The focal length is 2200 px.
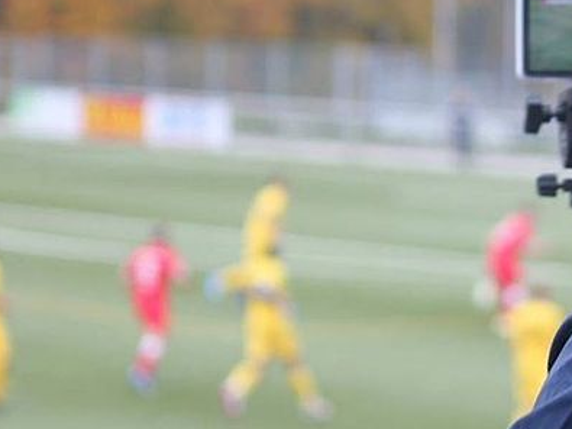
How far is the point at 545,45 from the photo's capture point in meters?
3.50

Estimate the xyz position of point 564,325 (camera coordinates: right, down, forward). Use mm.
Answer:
(246, 98, 1940)

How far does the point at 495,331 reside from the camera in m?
26.4

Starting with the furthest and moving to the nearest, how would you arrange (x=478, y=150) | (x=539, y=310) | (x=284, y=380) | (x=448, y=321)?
1. (x=478, y=150)
2. (x=448, y=321)
3. (x=284, y=380)
4. (x=539, y=310)

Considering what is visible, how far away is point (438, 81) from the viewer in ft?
181

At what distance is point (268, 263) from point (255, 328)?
2.18 ft

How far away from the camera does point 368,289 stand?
30.6 metres

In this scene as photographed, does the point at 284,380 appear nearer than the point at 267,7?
Yes

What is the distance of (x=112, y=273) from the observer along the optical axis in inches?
1249

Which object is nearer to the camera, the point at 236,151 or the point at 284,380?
the point at 284,380

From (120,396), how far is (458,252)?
13.8 metres

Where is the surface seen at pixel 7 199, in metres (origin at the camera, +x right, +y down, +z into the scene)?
(-5.22, -0.28, 42.01)

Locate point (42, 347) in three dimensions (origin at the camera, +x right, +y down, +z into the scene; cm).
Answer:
(-272, 149, 2492)

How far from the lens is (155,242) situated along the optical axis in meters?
22.3

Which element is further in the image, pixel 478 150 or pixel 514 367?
pixel 478 150

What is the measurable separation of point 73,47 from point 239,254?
3162 centimetres

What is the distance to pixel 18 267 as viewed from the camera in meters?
32.5

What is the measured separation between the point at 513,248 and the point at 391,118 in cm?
3170

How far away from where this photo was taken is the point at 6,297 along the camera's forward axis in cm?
2894

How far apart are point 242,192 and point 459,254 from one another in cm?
1110

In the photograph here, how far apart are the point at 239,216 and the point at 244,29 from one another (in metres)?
32.2

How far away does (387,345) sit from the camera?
2523 cm

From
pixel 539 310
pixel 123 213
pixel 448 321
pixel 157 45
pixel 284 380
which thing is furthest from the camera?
pixel 157 45
